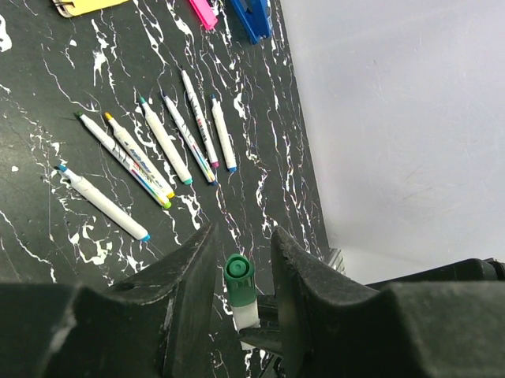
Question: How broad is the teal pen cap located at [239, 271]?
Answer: Approx. 12 mm

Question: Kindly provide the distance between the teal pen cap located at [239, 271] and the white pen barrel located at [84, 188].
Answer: Approx. 207 mm

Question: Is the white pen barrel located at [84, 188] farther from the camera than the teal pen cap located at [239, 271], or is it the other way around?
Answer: The white pen barrel

